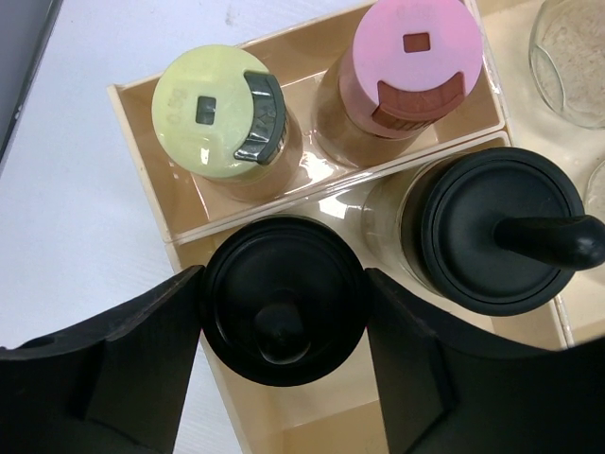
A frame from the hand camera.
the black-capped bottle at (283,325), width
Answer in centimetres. The black-capped bottle at (283,325): about 6.0 cm.
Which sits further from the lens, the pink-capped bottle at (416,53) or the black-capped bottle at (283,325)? I think the pink-capped bottle.
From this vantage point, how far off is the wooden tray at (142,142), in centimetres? That's 16.7 cm.
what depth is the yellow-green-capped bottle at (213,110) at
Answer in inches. 5.0 in.
